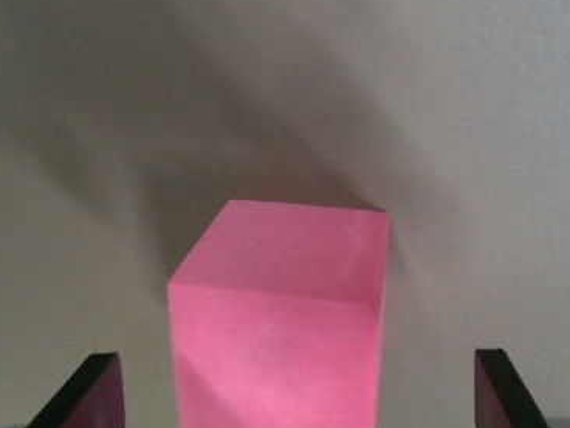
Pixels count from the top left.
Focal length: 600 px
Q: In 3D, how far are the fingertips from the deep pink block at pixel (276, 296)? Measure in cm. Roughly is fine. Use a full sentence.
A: The gap from the gripper tips to the deep pink block at pixel (276, 296) is around 2 centimeters.
